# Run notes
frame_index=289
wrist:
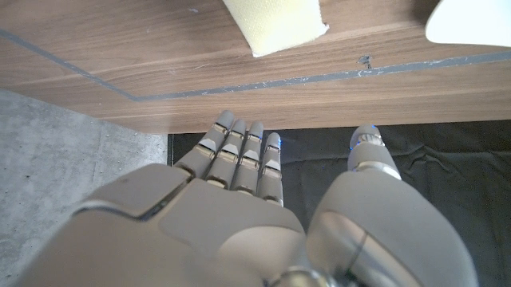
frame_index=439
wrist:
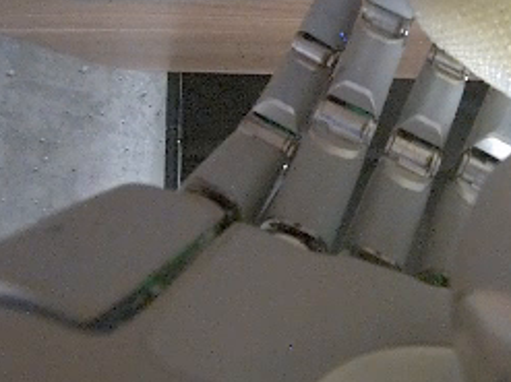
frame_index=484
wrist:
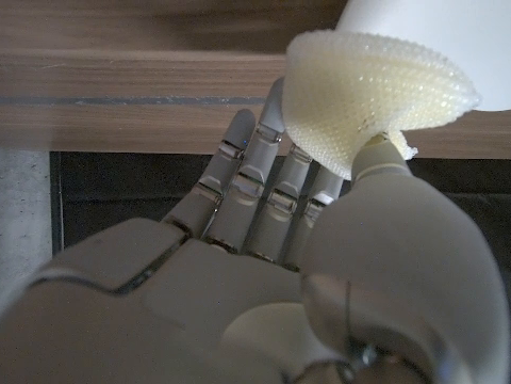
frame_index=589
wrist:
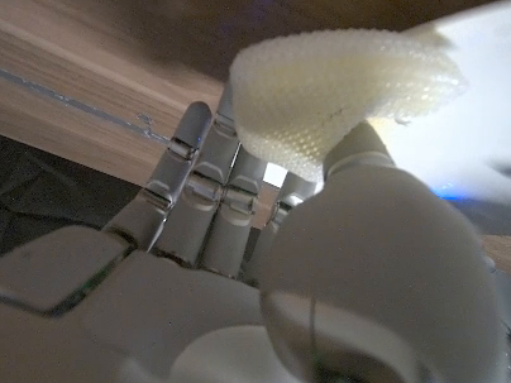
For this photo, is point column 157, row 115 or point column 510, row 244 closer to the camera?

Point column 157, row 115

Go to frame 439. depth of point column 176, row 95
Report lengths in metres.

Roughly 0.737 meters

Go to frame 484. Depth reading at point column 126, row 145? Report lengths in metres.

Roughly 0.508 meters

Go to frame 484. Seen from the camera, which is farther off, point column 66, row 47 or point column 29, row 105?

Point column 29, row 105

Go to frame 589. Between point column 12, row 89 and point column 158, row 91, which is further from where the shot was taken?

Point column 12, row 89

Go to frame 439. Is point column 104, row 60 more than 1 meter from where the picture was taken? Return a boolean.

False

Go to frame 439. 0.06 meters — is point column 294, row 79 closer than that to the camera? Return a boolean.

False

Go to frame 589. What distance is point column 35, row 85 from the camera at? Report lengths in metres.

Roughly 0.154 meters

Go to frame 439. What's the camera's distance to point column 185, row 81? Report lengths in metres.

Roughly 0.726 meters

